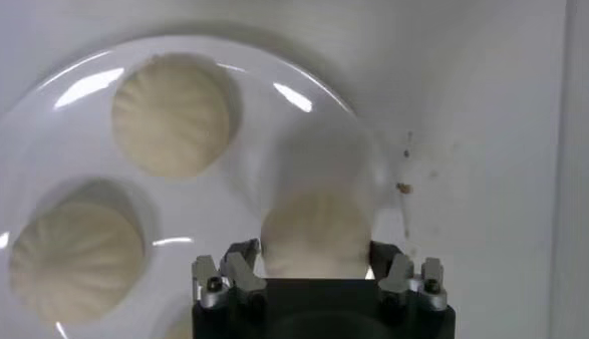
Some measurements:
**Question:** I want to know how far pixel column 576, row 277 is from the camera.
**Answer:** 222 millimeters

**Question:** Quick one: depth of pixel column 585, row 236?
**Answer:** 223 millimeters

**Question:** How much distance separates the camera from pixel column 553, row 226?
**Answer:** 243 millimeters

**Question:** what is distance of pixel column 568, row 219 to the camera
**Answer:** 235 millimeters

**Question:** Is pixel column 101, row 135 in excess of 100 millimeters from the lens? Reply YES or NO.
**Answer:** YES

